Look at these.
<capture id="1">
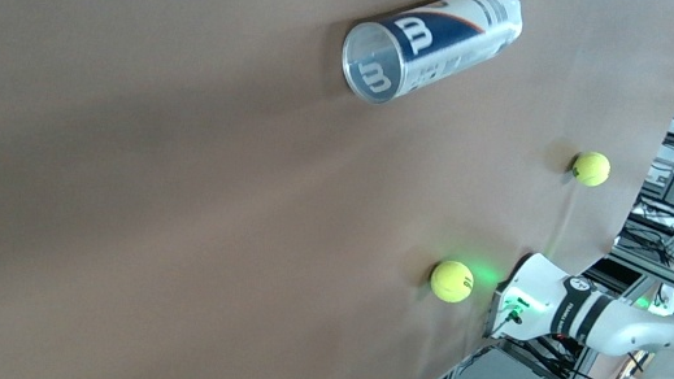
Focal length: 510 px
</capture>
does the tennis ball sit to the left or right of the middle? Right
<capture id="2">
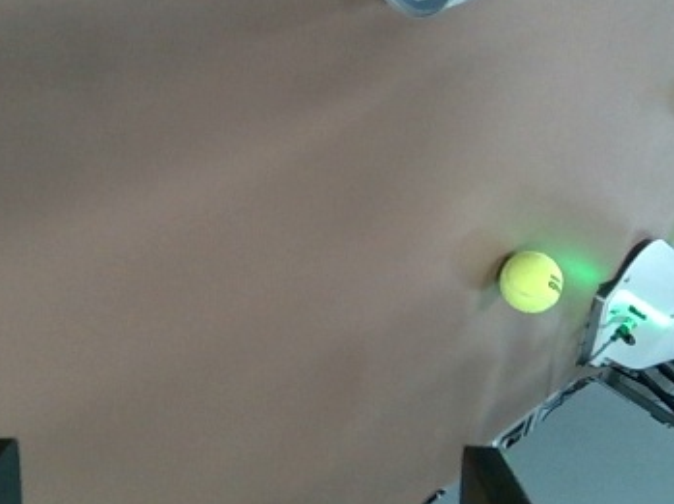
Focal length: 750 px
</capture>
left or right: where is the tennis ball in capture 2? Right
